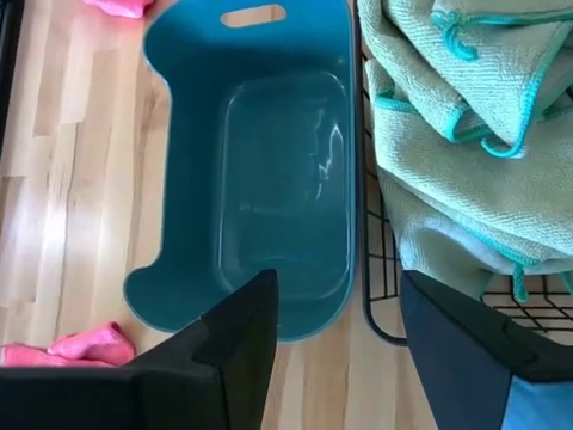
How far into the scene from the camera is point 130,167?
47.4 cm

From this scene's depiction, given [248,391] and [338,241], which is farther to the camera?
[338,241]

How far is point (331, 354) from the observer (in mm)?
361

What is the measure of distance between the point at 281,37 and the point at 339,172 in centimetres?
13.8

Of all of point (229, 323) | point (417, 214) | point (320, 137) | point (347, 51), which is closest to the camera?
point (229, 323)

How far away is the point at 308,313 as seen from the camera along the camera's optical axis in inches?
12.95

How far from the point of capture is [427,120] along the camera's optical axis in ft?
0.725

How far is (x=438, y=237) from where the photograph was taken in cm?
26.6

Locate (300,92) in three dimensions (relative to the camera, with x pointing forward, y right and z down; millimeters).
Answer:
(409, 15, -129)

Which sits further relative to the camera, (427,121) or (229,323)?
(427,121)

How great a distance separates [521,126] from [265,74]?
290mm

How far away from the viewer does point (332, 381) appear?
358mm

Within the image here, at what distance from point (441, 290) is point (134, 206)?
433 mm

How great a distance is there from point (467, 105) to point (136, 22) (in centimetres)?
45.6

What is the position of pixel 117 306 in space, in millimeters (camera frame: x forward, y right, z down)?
(452, -194, 105)

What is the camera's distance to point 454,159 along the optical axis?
0.713 feet

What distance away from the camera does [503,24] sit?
187mm

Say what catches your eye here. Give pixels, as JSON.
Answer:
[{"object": "black wire-mesh basket", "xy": [517, 313]}]
